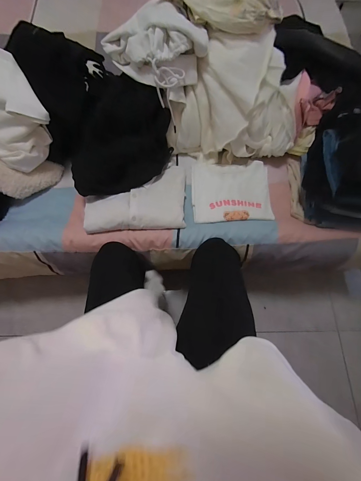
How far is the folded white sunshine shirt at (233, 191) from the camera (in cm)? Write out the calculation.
Endpoints: (191, 191), (269, 192)
Actual span: about 24.6 cm
Span in the image = sqrt((269 - 191)^2 + (192 - 191)^2) = 78 px
Focal length: about 230 px
Distance = focal length * actual span / span in the image = 230 * 24.6 / 78 = 72.5 cm
